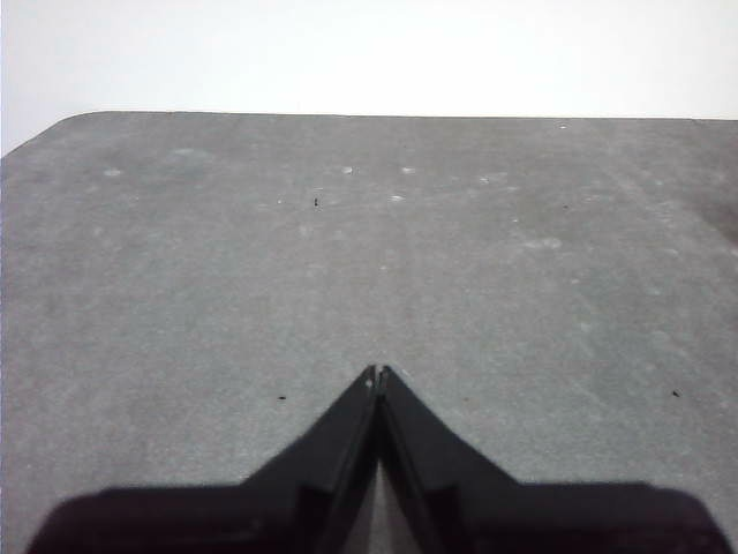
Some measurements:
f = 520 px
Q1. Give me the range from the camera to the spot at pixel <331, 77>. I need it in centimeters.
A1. 67.8 cm

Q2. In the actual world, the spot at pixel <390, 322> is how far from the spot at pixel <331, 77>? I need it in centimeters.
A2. 45.3 cm

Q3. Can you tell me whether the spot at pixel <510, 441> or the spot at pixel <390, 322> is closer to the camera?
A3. The spot at pixel <510, 441>

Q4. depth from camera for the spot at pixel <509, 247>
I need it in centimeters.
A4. 41.9 cm

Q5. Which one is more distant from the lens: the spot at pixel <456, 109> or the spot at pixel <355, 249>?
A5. The spot at pixel <456, 109>

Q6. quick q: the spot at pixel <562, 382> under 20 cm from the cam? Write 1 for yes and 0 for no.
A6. 0

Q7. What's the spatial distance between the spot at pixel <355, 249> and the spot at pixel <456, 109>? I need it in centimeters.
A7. 37.9 cm

